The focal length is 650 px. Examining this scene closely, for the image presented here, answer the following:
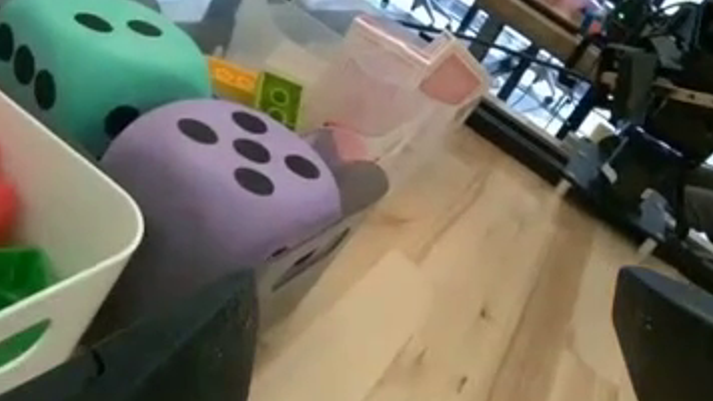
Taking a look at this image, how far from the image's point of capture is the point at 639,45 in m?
0.557

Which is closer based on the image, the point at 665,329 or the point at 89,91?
the point at 665,329

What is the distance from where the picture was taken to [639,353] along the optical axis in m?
0.097

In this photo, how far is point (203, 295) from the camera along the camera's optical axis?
0.094m

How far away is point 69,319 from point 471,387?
0.749 ft

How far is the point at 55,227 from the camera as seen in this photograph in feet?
0.727

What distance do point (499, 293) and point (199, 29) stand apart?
29.8cm

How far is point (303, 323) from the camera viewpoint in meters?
0.334

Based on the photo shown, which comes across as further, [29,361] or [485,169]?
[485,169]

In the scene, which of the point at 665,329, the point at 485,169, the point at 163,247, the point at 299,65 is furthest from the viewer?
the point at 485,169

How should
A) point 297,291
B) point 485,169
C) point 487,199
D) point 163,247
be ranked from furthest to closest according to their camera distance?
point 485,169
point 487,199
point 297,291
point 163,247

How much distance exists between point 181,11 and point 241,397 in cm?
42.1

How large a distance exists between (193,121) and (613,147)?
23.47 inches

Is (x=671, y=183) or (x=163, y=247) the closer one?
(x=163, y=247)

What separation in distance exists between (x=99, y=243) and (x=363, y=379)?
0.513 feet

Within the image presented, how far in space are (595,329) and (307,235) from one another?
0.304 m

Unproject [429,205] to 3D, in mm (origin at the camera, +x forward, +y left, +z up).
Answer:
(516, -59, -4)

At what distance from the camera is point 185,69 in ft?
1.005

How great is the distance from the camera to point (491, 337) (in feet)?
1.331

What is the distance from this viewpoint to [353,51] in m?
0.485

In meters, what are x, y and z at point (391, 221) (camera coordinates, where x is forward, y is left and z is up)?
(0.465, -0.026, -0.015)

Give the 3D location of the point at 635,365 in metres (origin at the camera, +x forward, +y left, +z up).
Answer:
(0.099, -0.043, -0.026)

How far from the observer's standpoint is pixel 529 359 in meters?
0.404
